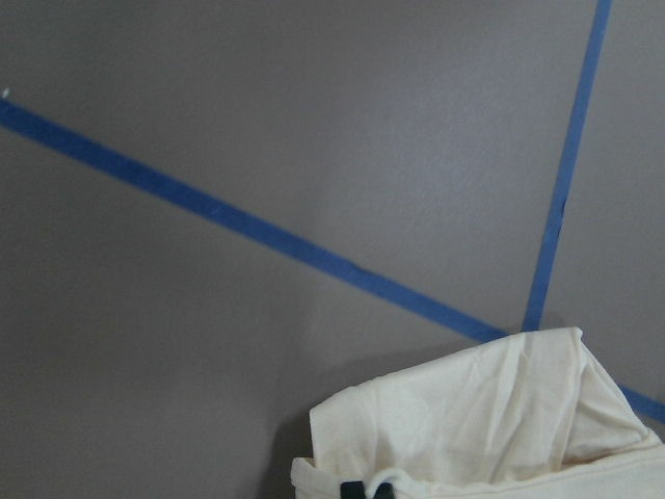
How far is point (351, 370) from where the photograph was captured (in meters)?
0.21

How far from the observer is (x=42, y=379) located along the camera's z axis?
178mm

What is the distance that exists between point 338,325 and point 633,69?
25.8 cm

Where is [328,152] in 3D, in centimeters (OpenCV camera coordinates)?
(-0.2, -4.8, 23.0)

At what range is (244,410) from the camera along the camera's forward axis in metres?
0.20

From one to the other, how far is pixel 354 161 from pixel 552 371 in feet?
0.46

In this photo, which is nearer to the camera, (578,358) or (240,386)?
(240,386)

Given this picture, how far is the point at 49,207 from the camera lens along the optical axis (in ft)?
0.62

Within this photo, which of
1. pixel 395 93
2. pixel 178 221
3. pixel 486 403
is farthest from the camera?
pixel 395 93

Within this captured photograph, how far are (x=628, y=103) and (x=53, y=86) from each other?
12.46 inches

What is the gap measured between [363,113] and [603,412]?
0.621ft

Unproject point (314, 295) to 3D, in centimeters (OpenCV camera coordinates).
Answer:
(-0.8, 1.9, 21.5)

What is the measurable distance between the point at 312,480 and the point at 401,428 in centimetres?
4.7

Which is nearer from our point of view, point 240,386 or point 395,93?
point 240,386

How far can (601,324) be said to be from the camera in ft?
0.85

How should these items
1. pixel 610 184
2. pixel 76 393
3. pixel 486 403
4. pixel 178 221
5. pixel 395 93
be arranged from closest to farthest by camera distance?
pixel 76 393 < pixel 178 221 < pixel 486 403 < pixel 395 93 < pixel 610 184

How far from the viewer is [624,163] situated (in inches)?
11.44

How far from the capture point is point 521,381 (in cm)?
23.3

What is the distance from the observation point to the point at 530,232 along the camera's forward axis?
0.847 feet

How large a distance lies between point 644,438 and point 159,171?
10.41 inches

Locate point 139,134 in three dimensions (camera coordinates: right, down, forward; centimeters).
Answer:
(-8.2, -5.0, 20.5)

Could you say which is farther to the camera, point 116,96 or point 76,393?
point 116,96

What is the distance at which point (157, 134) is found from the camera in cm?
20.8
